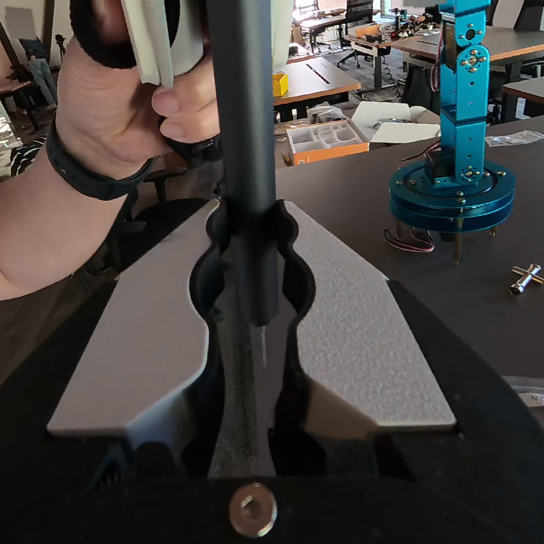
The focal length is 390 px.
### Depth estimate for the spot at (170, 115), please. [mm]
Close to 180 mm.

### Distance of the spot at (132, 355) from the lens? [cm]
Around 8 cm.

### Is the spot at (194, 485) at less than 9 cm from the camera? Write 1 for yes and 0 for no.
1

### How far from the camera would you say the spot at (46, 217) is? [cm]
Looks like 29 cm.

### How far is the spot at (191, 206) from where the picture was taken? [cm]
I'd say 197 cm.

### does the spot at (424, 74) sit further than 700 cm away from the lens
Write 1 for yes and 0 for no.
0

